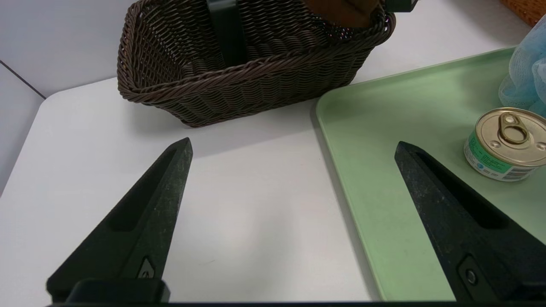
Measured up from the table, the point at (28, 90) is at 2 centimeters.
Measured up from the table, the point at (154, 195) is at 20 centimeters.
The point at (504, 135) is 4 centimeters above the table.
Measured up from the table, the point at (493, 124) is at 4 centimeters.
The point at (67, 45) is 7 centimeters above the table.
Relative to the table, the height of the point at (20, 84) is 4 centimeters.
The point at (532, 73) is 6 centimeters above the table.
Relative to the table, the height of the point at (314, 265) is 0 centimeters.
